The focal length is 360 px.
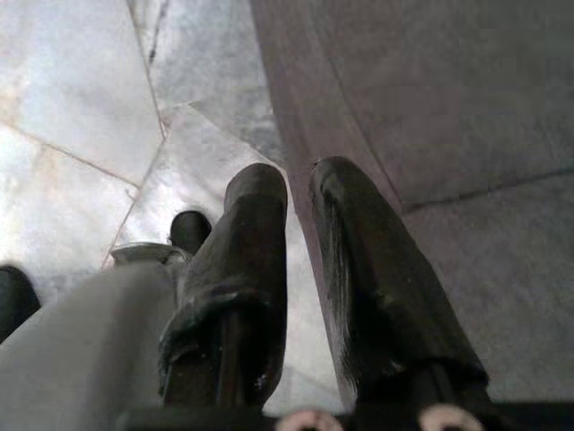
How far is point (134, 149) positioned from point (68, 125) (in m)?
0.111

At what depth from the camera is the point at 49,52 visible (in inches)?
23.86

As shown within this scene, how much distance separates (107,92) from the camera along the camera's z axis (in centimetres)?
61.3

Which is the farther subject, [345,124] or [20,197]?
[20,197]

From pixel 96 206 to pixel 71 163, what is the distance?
8.1cm

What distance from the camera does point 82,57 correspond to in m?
0.609

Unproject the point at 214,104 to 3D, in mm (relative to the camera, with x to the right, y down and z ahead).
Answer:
(-123, -186, 635)

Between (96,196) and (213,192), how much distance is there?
0.641 feet

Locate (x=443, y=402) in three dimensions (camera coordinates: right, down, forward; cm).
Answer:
(2.7, 3.3, 6.2)

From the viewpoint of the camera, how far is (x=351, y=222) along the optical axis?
0.071m

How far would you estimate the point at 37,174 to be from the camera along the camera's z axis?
609 millimetres

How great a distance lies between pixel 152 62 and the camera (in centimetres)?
62.0

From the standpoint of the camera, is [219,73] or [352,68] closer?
[352,68]

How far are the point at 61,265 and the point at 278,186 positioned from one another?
0.664m

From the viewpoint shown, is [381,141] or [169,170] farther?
[169,170]

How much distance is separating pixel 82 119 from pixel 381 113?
53.8 centimetres

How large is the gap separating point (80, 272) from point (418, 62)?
61.5 centimetres

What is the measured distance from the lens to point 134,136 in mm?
622

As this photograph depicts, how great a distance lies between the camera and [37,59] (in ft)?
1.985

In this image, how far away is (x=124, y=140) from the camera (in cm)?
62.0

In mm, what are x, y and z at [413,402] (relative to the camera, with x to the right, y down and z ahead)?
(23, 35, 66)
